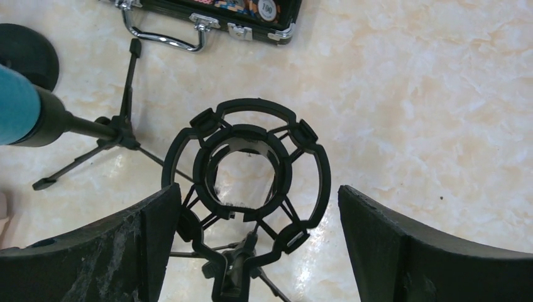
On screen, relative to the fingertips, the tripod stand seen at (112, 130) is higher.
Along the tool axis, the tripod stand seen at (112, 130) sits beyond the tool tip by 11.7 centimeters.
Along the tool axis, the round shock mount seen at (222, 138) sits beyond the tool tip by 3.7 centimeters.
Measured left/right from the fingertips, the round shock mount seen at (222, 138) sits 2.3 centimeters left.
